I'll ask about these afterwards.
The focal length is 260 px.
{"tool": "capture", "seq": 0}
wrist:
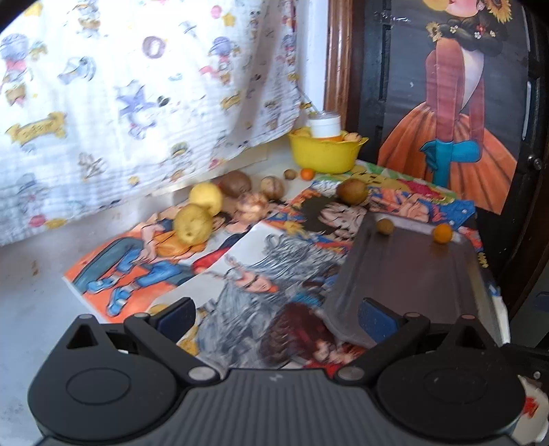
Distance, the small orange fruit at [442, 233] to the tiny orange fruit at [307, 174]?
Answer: About 33.8 cm, straight-line.
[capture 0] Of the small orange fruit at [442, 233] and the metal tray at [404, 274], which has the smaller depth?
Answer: The nearer one is the metal tray.
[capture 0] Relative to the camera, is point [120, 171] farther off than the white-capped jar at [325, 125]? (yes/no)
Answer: No
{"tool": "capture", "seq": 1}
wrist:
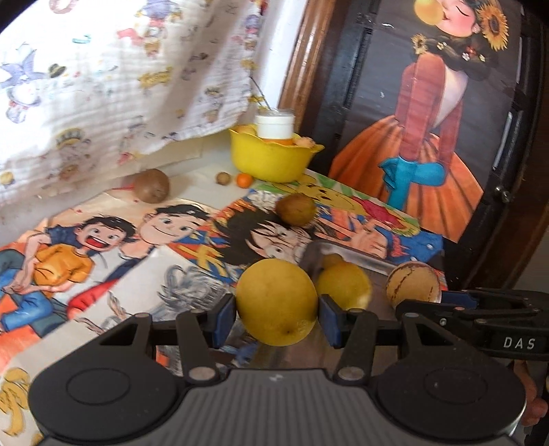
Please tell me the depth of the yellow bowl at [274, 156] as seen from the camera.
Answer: Roughly 48.9 cm from the viewpoint.
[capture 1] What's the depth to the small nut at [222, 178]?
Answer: The camera is 47.7 cm from the small nut at [222, 178].
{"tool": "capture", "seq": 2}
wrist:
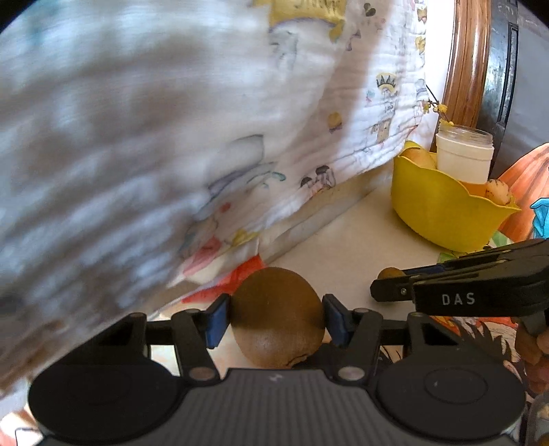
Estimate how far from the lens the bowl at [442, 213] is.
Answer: Maybe 24.9 cm.
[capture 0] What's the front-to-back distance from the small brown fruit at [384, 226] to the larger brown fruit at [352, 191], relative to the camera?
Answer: It's 8.0 cm farther away.
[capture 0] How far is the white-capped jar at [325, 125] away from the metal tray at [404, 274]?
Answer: I get 43.2 cm.
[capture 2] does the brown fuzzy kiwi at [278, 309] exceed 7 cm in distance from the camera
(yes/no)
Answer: Yes
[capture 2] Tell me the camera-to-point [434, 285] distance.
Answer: It's about 11.3 cm away.
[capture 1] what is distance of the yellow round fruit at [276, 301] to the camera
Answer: That's 13.9 cm.
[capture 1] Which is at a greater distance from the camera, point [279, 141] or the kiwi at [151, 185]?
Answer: Looks like point [279, 141].
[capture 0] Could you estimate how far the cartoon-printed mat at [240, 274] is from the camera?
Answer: 28.7 cm.
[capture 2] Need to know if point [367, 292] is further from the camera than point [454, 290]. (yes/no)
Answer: Yes
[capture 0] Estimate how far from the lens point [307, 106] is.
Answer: Looks like 61.3 cm.
